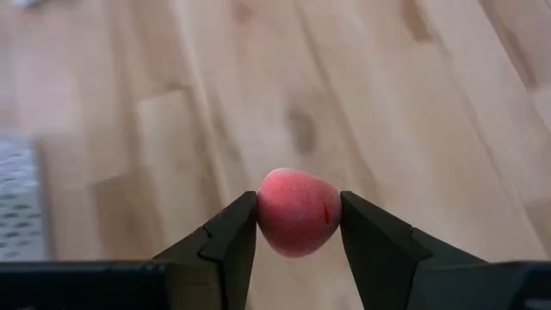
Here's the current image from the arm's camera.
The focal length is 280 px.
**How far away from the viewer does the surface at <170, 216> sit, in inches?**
7.3in

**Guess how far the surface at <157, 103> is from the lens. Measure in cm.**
20.2cm

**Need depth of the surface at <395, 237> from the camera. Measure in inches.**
2.7in

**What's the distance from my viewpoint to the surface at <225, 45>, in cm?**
20.9cm

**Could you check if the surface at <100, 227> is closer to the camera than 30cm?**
yep

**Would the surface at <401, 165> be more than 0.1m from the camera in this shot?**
yep

